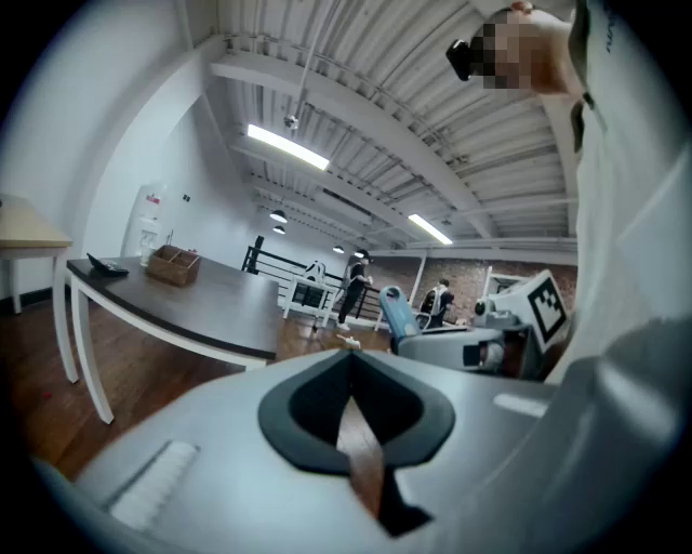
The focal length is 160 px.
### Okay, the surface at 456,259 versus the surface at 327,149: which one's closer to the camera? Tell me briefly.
The surface at 327,149, I think.

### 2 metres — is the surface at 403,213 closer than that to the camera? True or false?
False

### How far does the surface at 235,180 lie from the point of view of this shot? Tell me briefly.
3.40 metres, roughly.

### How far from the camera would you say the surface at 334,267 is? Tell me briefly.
Estimated at 6.55 metres.

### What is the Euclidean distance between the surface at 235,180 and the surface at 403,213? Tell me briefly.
4.49 metres or so.

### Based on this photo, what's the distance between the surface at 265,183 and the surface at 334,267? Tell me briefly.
3.91 metres or so.

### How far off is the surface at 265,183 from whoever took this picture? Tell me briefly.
Looks like 4.25 metres.

